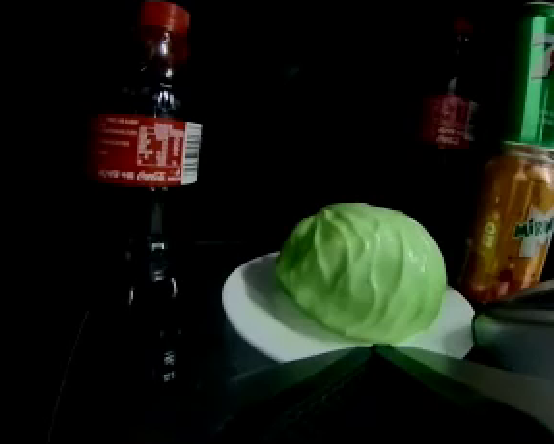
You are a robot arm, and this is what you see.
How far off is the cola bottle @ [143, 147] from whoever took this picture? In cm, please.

12.0 cm

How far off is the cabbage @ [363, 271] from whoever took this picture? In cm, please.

12.6 cm

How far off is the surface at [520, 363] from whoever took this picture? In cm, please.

10.0 cm

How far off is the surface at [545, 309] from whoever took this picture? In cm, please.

9.2 cm

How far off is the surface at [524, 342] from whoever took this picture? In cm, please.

9.7 cm

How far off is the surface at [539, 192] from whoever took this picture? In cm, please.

13.2 cm

